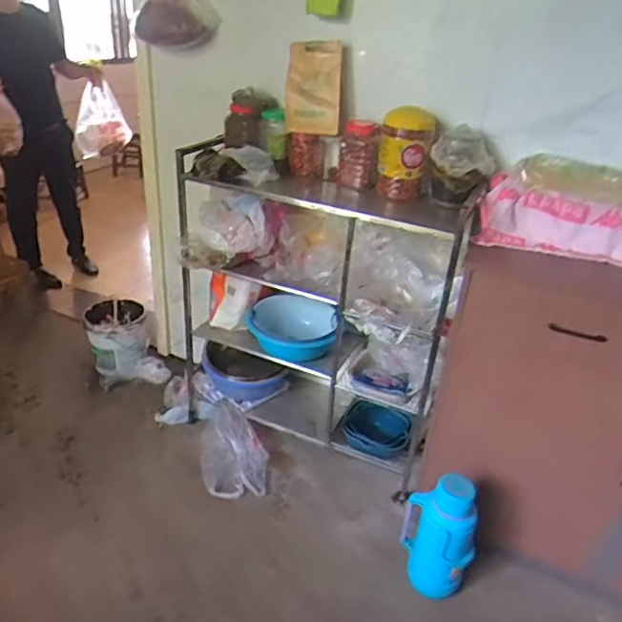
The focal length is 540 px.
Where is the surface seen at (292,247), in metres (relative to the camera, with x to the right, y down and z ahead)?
(-0.060, -0.204, 1.751)

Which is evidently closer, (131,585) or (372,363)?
(131,585)

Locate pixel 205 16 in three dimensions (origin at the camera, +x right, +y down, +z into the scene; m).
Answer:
(-0.327, -0.913, 1.687)

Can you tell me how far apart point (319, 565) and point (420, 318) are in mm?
796

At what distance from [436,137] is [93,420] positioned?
1588mm

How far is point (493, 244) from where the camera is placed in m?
1.44

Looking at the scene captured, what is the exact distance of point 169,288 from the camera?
2274 mm

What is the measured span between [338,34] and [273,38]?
0.689ft

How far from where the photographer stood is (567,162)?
1409mm

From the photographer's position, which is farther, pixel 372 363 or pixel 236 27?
pixel 372 363

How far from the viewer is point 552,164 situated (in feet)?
4.79

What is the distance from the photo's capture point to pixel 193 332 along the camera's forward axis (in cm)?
193.7

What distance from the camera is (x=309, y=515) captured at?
176.8cm

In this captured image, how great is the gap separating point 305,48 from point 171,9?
1.571ft

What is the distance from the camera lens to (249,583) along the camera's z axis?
1495 mm

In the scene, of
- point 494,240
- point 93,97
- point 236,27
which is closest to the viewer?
point 494,240

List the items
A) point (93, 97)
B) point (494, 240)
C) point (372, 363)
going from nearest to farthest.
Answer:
point (494, 240), point (372, 363), point (93, 97)

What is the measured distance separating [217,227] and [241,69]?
509mm

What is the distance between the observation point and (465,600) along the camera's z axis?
1.42 metres

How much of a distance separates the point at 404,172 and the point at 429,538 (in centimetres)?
102.4

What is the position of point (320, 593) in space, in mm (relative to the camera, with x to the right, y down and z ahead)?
(26, 803, 1544)

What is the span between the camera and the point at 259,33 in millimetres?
1631

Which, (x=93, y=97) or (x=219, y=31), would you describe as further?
(x=93, y=97)
